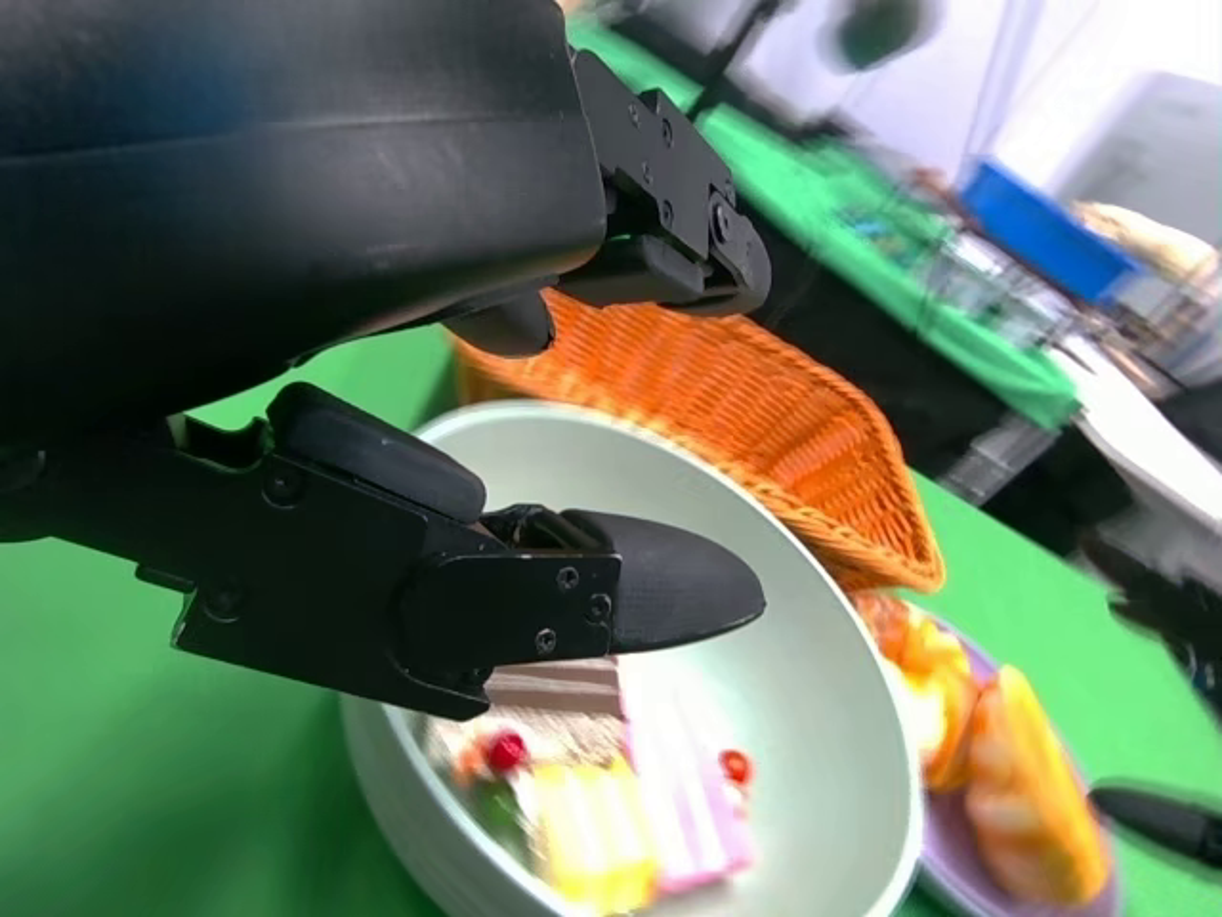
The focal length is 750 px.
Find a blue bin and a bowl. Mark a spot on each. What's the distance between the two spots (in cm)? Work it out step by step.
Blue bin: at (1028, 224), depth ≈ 101.5 cm
Bowl: at (799, 686), depth ≈ 31.3 cm
Difference across the image ≈ 63.7 cm
Depth difference = 101.5 − 31.3 = 70.2 cm
Straight-line distance = √(difference across the image² + depth difference²) = √(63.7² + 70.2²) = 94.8 cm
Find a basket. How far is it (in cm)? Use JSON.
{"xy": [718, 386], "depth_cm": 51.0}
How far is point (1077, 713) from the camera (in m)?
0.537
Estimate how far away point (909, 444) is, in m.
1.079
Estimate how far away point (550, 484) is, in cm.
32.6
